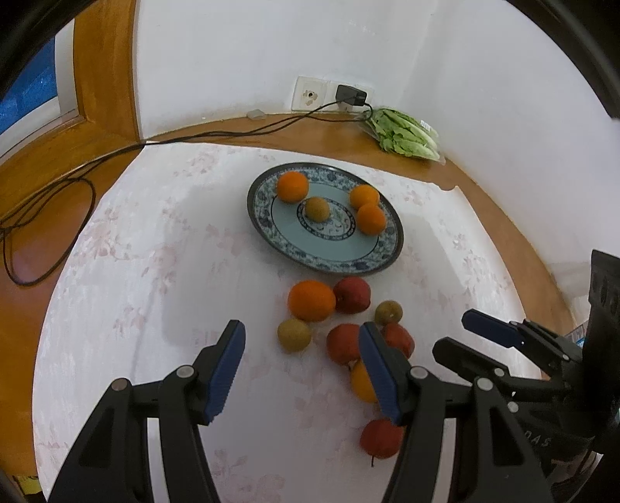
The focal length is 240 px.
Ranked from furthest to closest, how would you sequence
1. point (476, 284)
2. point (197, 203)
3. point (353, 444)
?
point (476, 284), point (197, 203), point (353, 444)

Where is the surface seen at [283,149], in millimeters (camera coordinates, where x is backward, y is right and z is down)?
(-354, -28, -187)

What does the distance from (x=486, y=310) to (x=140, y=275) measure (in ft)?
1.296

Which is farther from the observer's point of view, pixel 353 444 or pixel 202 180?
pixel 202 180

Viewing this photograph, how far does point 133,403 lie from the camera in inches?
2.22

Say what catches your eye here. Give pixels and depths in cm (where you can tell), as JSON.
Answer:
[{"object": "red apple-like fruit", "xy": [352, 295], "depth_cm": 18.3}, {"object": "white flowery cloth", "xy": [116, 251], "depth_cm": 18.1}, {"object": "small yellow-green round fruit", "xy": [294, 334], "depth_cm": 16.1}, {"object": "yellow-orange fruit", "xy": [362, 380]}]

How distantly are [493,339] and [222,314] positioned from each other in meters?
0.223

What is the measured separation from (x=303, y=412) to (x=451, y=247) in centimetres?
29.1

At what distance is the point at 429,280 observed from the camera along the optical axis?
0.247m

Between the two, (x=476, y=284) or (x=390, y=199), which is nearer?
(x=476, y=284)

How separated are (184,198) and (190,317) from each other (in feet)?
0.470

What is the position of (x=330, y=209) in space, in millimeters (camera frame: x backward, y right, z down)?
(-271, 35, -65)

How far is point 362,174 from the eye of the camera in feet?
1.148

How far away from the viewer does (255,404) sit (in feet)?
0.469

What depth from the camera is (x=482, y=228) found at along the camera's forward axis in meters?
0.342

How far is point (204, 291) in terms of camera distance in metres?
0.183

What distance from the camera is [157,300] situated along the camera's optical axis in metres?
0.168

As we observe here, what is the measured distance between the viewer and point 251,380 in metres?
0.152
